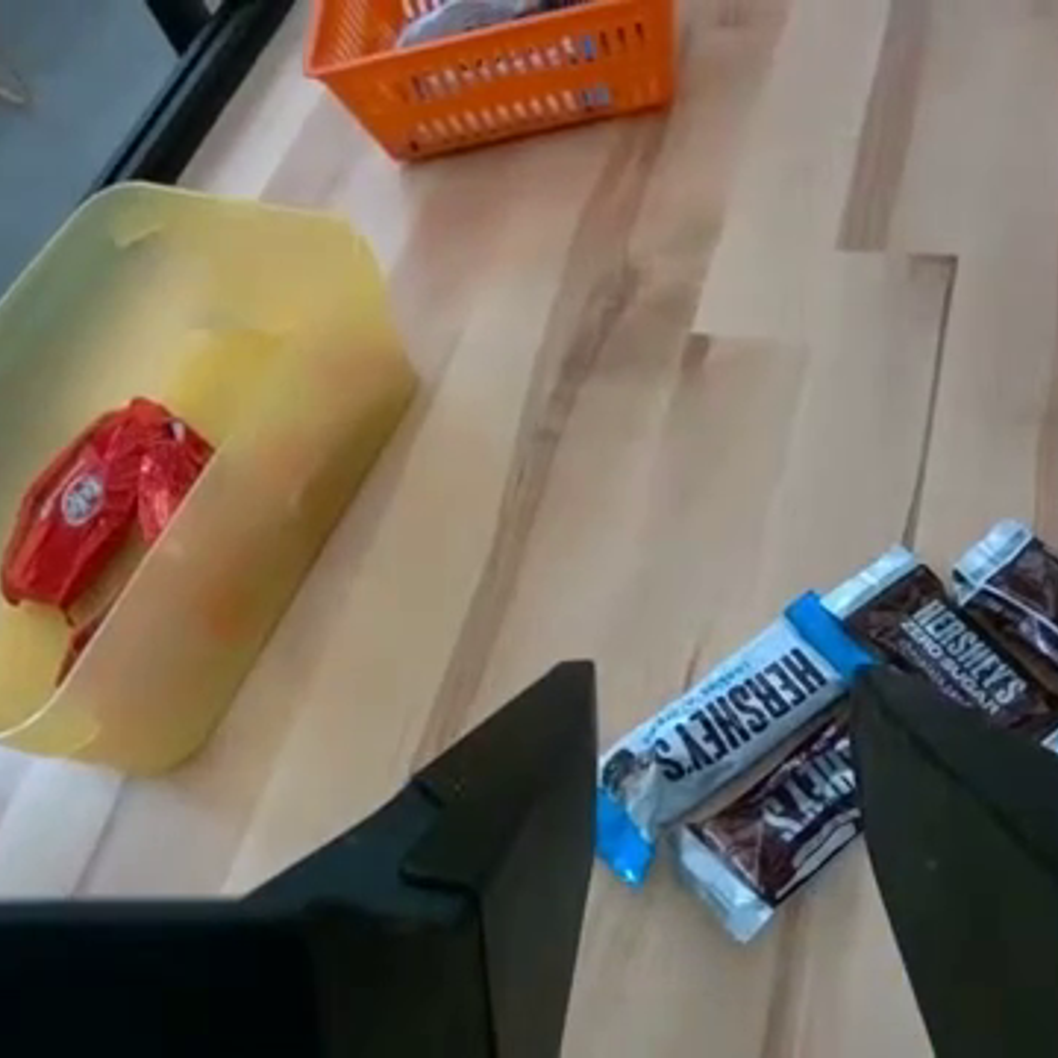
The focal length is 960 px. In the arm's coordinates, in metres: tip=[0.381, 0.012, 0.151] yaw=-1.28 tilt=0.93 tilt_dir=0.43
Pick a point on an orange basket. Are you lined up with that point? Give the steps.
Orange basket: at (501, 60)
Spot straight below the gripper: (796, 938)
Gap right in the picture ≈ -0.084 m
Gap up in the picture ≈ 0.312 m
Picture right, in the arm's axes = (cos(yaw), sin(yaw)) = (cos(-1.28), sin(-1.28)) = (0.287, -0.958)
Picture up, in the arm's axes = (-sin(yaw), cos(yaw)) = (0.958, 0.287)
Move = gap right * picture right + gap up * picture up = -0.084 * (0.287, -0.958) + 0.312 * (0.958, 0.287) = (0.275, 0.170) m
New position = tip + move = (0.381, 0.012) + (0.275, 0.170) = (0.656, 0.182) m
Length of the move = sqrt(0.275^2 + 0.170^2) = 0.323 m
Lined up (within 0.02 m)? 0.323 >= 0.02, so no
